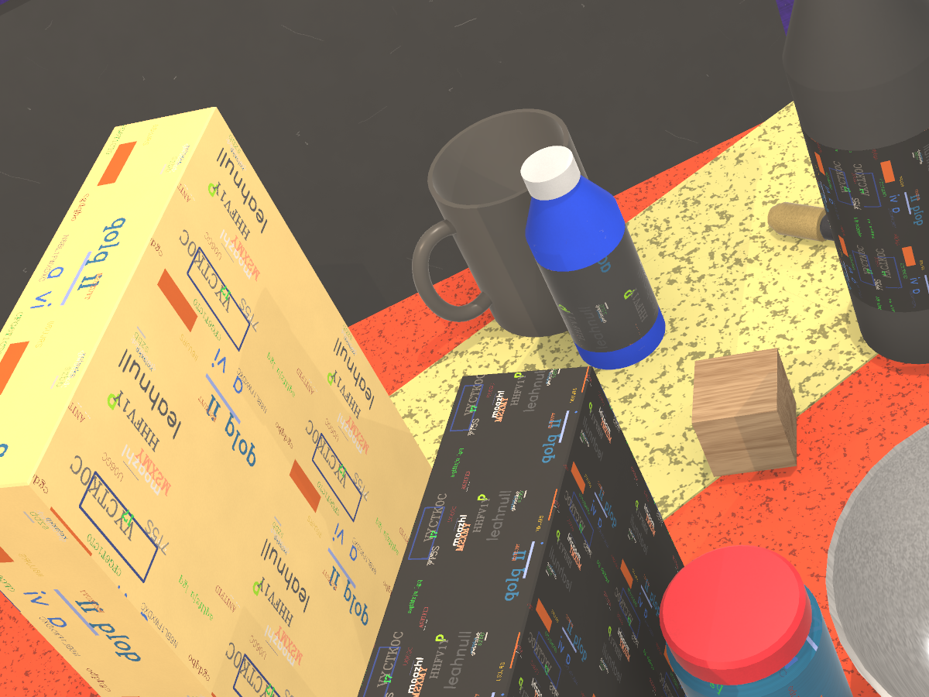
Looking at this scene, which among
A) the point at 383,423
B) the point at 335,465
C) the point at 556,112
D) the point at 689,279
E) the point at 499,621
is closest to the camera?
the point at 499,621

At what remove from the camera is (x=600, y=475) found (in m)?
0.609

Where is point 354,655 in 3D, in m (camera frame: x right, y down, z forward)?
(-0.051, 0.142, 0.715)

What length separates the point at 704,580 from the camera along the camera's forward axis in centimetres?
61.6

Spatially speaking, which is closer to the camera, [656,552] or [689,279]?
[656,552]

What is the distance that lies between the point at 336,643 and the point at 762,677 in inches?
8.08

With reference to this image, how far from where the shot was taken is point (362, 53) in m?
1.298

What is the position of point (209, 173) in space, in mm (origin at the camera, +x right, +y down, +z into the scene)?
(-107, -73, 647)

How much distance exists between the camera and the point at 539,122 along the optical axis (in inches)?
36.82

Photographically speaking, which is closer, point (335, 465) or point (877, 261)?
point (335, 465)

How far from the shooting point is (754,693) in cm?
59.3

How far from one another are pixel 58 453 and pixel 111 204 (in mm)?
134

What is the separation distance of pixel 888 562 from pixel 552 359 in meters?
0.282

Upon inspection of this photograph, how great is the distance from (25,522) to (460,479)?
16.1cm

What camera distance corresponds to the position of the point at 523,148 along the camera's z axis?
0.957 meters

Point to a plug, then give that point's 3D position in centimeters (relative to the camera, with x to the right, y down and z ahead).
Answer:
[800, 221], at (19.8, -7.5, 91.2)

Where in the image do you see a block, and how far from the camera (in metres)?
(745,413), 0.786 metres

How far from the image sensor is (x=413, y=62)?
131.4 centimetres

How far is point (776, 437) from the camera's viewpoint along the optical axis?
2.603 feet
